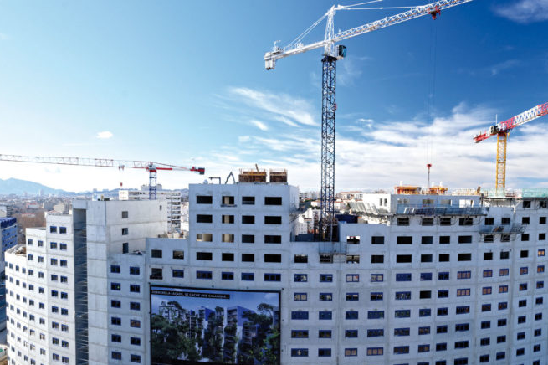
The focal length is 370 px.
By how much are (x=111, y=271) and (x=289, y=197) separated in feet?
93.8

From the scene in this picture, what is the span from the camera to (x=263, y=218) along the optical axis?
51023 mm

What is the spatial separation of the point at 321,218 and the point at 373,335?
1829cm

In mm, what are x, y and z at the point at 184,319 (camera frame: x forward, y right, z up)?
(51859, -12081, -19076)

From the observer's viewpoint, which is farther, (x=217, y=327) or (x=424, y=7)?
(x=424, y=7)

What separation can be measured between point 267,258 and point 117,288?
22.9 metres

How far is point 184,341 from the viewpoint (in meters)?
51.7

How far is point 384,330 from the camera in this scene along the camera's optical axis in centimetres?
4812

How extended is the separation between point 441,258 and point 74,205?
178 feet

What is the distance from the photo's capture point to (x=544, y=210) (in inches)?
2096

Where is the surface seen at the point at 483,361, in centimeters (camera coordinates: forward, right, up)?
(4912, 3075, -2634)

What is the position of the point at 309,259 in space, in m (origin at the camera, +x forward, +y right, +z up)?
(49.52, 4.91, -10.52)

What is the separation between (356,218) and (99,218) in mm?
38759

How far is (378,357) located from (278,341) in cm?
1399

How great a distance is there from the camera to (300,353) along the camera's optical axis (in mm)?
48396

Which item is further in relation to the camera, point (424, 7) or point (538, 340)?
point (424, 7)

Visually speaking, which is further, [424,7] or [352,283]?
[424,7]

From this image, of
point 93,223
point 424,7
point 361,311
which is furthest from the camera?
point 424,7

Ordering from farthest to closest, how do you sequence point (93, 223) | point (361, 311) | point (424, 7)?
point (424, 7)
point (93, 223)
point (361, 311)

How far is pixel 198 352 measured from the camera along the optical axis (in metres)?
50.9

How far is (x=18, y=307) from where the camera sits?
229ft

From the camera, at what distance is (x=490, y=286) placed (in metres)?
50.3

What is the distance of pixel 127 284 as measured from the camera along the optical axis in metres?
55.7
